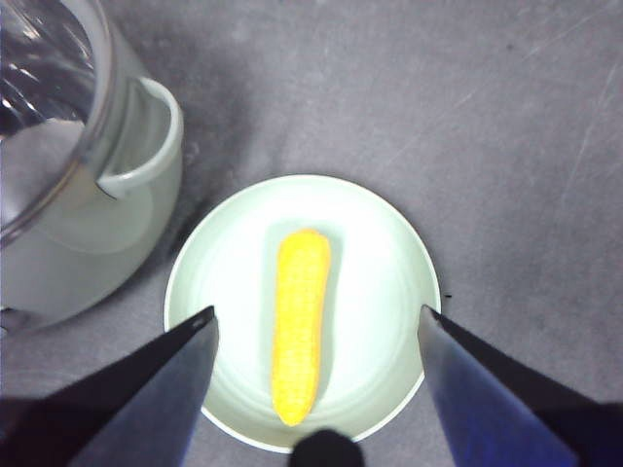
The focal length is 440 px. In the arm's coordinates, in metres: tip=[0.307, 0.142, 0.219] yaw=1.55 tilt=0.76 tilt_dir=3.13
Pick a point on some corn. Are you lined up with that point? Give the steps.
Corn: at (304, 260)
Where the gripper would land, going straight down: (318, 369)
Gap right in the picture ≈ -0.011 m
Gap up in the picture ≈ 0.074 m
Picture right, in the arm's axes = (cos(yaw), sin(yaw)) = (cos(1.55), sin(1.55)) = (0.021, 1.000)
Picture up, in the arm's axes = (-sin(yaw), cos(yaw)) = (-1.000, 0.021)
Move = gap right · picture right + gap up · picture up = -0.011 · (0.021, 1.000) + 0.074 · (-1.000, 0.021) = (-0.074, -0.009) m
New position = tip + move = (0.307, 0.142) + (-0.074, -0.009) = (0.233, 0.133) m
Length of the move = √((-0.074)² + (-0.009)²) = 0.075 m
Lined up (within 0.02 m)? 0.075 ≥ 0.02, so no
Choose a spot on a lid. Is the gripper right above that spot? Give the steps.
Lid: at (49, 72)
Where the gripper would land, going straight down: (318, 369)
Gap right in the picture ≈ -0.213 m
Gap up in the picture ≈ 0.218 m
Picture right, in the arm's axes = (cos(yaw), sin(yaw)) = (cos(1.55), sin(1.55)) = (0.021, 1.000)
Picture up, in the arm's axes = (-sin(yaw), cos(yaw)) = (-1.000, 0.021)
Move = gap right · picture right + gap up · picture up = -0.213 · (0.021, 1.000) + 0.218 · (-1.000, 0.021) = (-0.222, -0.208) m
New position = tip + move = (0.307, 0.142) + (-0.222, -0.208) = (0.085, -0.066) m
Length of the move = √((-0.222)² + (-0.208)²) = 0.304 m
Lined up (within 0.02 m)? 0.304 ≥ 0.02, so no
